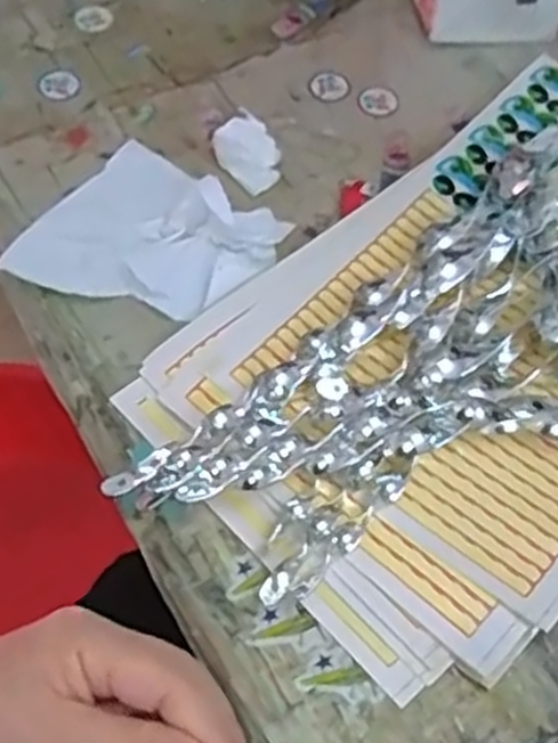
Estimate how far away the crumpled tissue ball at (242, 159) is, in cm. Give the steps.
Endpoints: (225, 122), (273, 186)
Physical size ~ 4.9 cm
Size in the image = sqrt((273 - 225)**2 + (186 - 122)**2) = 80 px
Focal length ~ 870 px
Depth = focal length * physical size / size in the image = 870 * 4.9 / 80 = 53.3 cm
